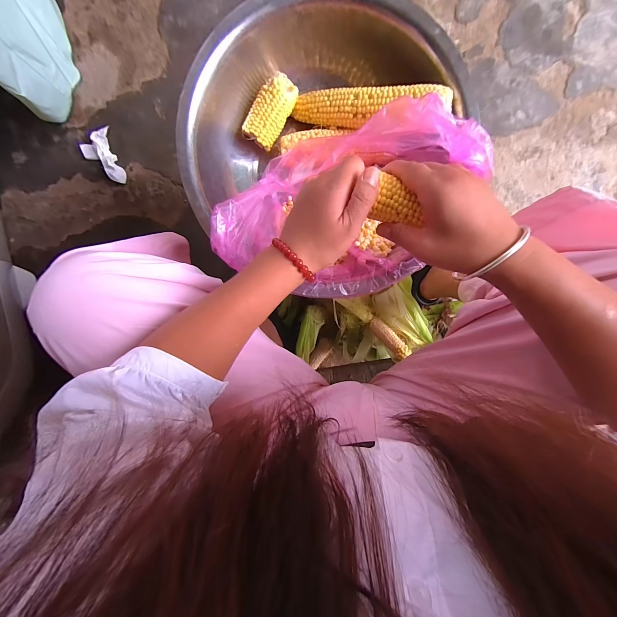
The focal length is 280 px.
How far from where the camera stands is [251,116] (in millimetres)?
352

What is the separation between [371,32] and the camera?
0.324 m

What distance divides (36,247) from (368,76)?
2.607ft

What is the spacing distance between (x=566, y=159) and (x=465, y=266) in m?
0.737

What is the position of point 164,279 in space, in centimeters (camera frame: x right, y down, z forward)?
(-14.7, -3.0, 28.2)

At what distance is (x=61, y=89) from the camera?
1.724ft

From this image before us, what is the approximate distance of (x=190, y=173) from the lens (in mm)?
316

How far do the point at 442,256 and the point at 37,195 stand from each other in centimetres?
89.9

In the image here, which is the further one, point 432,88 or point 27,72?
point 27,72

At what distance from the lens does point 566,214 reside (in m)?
0.350

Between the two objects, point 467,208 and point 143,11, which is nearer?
point 467,208

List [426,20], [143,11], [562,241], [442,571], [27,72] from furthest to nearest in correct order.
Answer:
[143,11]
[27,72]
[562,241]
[426,20]
[442,571]

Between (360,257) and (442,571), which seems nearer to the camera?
(442,571)

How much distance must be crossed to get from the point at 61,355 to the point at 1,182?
71.3 cm

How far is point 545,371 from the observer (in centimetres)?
26.5

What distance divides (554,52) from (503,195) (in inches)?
12.82

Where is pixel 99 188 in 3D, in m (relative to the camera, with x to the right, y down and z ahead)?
(-0.508, -0.292, 0.668)

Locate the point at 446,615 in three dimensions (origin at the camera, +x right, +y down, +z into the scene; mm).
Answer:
(73, 162, 145)

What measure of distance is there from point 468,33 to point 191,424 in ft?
3.122

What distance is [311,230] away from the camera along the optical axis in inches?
10.09

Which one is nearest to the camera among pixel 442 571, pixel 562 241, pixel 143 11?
pixel 442 571

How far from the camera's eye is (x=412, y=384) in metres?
0.384

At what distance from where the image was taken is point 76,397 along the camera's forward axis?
20.8 centimetres
